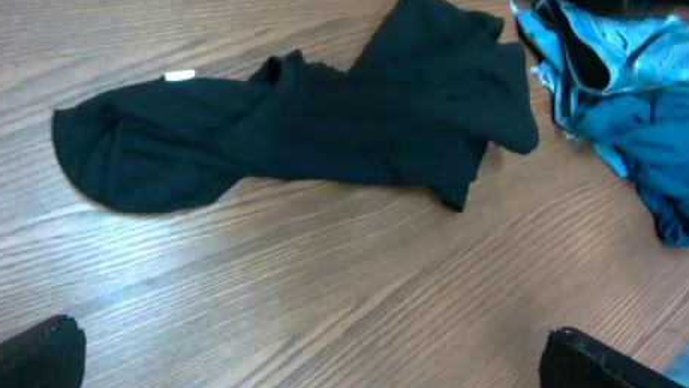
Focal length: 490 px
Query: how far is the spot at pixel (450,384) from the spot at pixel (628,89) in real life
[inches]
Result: 17.8 inches
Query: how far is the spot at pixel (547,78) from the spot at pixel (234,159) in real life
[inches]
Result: 18.8 inches
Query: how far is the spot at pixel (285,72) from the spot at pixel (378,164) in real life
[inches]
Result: 5.1 inches
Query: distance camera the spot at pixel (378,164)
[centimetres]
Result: 48.6 centimetres
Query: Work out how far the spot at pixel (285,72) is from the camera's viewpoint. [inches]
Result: 17.0 inches
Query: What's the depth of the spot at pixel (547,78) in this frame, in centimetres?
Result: 68.1 centimetres
